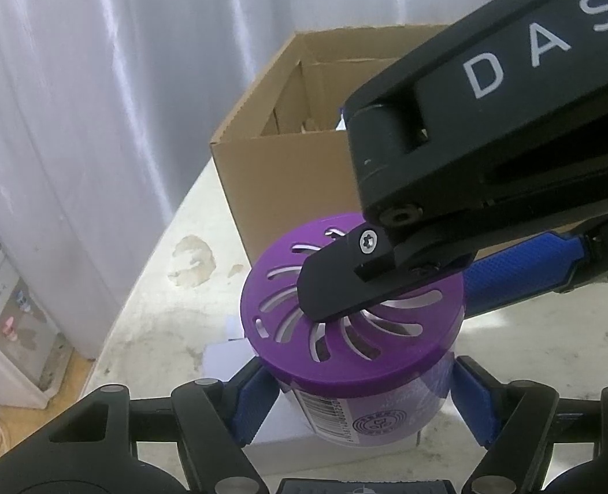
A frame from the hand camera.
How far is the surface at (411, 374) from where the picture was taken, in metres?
I'd estimate 0.10 metres.
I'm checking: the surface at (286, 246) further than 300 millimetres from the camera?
No
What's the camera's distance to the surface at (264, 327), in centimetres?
Roughly 12 centimetres from the viewpoint.
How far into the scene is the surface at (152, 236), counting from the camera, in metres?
The camera is 0.60 metres from the surface at (152, 236).
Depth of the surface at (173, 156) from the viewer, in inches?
Somewhere near 21 inches.
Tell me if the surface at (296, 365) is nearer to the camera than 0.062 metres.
No
